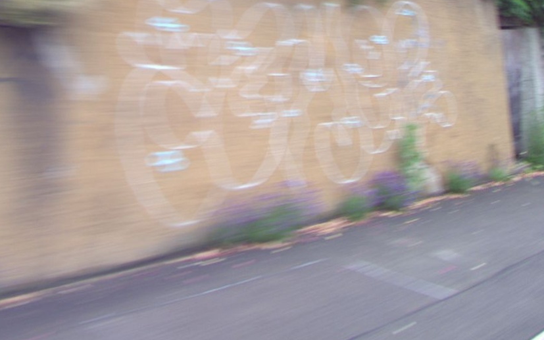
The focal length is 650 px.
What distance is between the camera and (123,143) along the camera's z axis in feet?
14.8

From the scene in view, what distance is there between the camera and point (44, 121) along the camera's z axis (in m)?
4.01

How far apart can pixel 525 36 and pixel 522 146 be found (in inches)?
68.0

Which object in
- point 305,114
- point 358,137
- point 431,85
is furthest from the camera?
point 431,85

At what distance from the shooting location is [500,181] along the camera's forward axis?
30.2 feet

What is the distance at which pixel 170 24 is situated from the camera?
4811 mm

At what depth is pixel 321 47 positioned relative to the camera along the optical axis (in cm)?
631

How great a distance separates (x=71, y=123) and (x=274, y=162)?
6.91 feet

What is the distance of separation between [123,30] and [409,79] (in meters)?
4.04

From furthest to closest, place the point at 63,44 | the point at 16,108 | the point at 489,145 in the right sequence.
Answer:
1. the point at 489,145
2. the point at 63,44
3. the point at 16,108

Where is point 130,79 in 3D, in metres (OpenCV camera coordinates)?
(-1.00, -0.60, 4.53)

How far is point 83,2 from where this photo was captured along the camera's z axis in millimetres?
3982

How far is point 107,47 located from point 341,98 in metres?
2.82

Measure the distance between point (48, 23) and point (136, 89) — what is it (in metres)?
0.85

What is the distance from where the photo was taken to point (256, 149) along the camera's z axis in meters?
5.60

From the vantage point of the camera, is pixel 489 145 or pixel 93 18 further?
pixel 489 145

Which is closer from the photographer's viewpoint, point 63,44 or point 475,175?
point 63,44

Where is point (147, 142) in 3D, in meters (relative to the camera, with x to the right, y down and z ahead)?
(-0.90, -0.18, 4.65)

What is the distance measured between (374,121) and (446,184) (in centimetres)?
160

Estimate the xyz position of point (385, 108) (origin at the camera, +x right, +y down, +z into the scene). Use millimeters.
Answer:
(1165, -632, 7160)

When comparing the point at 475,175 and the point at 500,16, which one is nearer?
the point at 475,175

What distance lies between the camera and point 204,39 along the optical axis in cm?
508

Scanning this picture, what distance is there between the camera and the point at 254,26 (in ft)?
18.3
